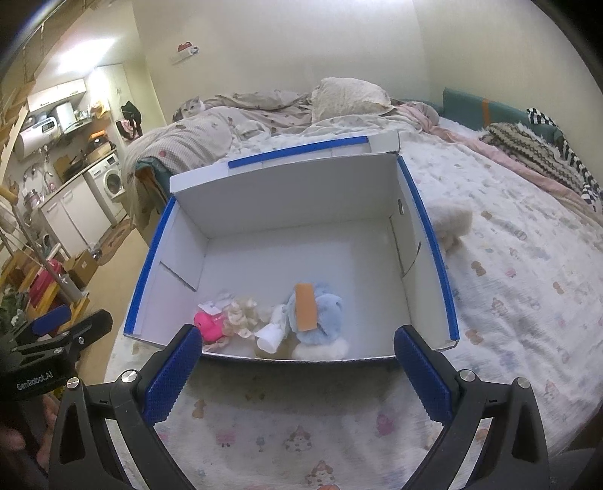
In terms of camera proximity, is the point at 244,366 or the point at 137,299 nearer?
the point at 137,299

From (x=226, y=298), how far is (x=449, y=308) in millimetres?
277

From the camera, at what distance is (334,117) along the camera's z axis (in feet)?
3.026

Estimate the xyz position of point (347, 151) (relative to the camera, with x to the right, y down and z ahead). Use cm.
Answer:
(10.7, -24.7, 47.2)

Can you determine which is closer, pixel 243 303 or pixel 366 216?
pixel 243 303

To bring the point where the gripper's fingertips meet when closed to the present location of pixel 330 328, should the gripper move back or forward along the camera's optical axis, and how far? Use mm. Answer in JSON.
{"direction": "forward", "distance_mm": 114}

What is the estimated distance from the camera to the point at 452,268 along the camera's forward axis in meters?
0.306

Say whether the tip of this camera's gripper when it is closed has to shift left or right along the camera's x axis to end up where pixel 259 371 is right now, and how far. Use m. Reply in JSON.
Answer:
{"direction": "left", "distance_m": 0.052}

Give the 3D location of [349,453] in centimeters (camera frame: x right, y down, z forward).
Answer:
(5.1, 19.8, 17.4)

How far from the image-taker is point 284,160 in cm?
50.2

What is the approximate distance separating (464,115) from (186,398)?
5.518 feet

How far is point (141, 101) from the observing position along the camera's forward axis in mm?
2334

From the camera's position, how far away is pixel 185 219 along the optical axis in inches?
13.75

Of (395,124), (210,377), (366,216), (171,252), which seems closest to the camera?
(210,377)

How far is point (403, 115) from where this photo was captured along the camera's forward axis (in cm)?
87.3

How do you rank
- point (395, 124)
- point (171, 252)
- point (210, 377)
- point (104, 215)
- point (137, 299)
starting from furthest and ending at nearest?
1. point (104, 215)
2. point (395, 124)
3. point (171, 252)
4. point (210, 377)
5. point (137, 299)

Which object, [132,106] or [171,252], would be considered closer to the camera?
[171,252]

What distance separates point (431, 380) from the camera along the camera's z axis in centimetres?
6.6

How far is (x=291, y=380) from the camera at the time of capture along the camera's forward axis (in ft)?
0.829

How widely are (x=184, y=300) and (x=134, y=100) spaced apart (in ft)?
12.694

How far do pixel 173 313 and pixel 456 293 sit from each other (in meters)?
0.415

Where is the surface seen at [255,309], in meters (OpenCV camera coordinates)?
(-0.060, 0.065, 0.304)

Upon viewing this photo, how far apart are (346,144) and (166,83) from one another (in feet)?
5.907

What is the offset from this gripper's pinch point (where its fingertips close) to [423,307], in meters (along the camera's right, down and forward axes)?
(0.132, 0.013, 0.094)

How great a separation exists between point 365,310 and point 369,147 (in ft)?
1.212

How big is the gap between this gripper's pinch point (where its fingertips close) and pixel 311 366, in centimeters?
16.1

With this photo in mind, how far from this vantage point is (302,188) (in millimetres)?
314
